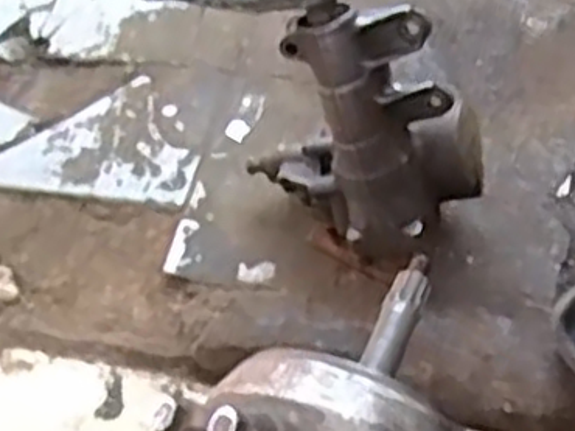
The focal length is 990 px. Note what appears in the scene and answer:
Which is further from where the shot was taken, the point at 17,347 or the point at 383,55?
the point at 17,347

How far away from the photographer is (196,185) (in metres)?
1.06

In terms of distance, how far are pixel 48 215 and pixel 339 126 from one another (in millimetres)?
371

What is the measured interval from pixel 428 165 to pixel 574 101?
237 mm

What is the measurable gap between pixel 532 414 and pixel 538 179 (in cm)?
25.3

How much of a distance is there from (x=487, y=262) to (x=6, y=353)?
0.48m

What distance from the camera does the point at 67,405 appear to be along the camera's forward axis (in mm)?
971

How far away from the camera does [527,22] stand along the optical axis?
1.11 m

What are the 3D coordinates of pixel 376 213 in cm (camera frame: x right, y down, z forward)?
(8.2, -0.1, 90.0)

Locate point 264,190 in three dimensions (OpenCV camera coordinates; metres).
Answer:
(-0.023, -0.026, 1.038)

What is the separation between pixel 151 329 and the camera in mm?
1000

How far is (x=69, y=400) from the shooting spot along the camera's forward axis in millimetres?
972

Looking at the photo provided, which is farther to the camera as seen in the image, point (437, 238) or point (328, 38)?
point (437, 238)

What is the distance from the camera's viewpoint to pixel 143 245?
1.05 m

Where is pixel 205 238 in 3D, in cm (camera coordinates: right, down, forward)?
(-8.2, 2.4, 102.8)

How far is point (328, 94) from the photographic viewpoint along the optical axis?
855 millimetres

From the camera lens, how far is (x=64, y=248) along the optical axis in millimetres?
1065

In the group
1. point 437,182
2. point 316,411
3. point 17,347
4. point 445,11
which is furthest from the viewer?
point 445,11

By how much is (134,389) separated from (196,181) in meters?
0.23

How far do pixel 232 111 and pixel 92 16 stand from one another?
0.24 m

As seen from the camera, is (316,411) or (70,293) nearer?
(316,411)

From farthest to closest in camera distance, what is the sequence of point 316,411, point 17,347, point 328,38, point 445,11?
point 445,11 > point 17,347 > point 328,38 > point 316,411

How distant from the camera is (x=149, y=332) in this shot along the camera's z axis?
99.7cm
